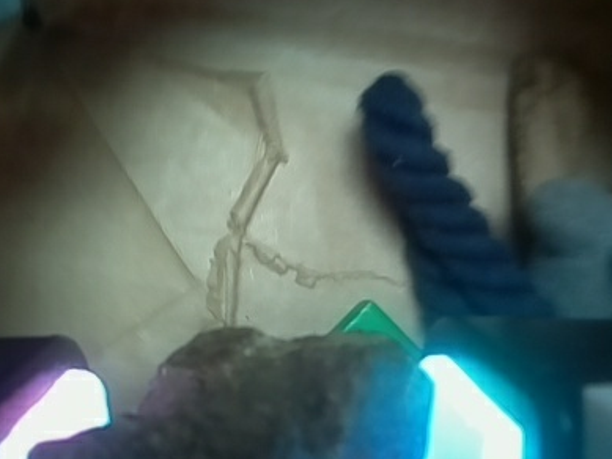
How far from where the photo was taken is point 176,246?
0.544 feet

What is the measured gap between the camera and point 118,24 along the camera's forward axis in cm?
16.8

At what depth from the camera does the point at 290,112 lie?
174mm

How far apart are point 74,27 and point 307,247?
111 mm

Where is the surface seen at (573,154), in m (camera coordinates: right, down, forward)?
(0.082, -0.023, 0.166)

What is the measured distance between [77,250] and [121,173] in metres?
0.029

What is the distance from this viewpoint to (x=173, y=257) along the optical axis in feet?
0.542

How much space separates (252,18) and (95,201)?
0.082m

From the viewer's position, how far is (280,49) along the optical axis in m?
0.173

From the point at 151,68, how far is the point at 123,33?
1.6 centimetres

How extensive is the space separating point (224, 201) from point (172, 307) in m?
0.038

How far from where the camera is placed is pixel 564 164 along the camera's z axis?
16.5cm

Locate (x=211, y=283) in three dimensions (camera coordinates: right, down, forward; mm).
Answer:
(-30, 17, 165)

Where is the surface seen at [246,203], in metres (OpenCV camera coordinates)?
(-0.019, -0.008, 0.169)

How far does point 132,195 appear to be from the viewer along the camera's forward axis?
167 millimetres

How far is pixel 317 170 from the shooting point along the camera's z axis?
17.2 cm

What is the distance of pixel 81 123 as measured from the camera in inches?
6.58

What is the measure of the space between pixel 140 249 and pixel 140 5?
0.275 ft
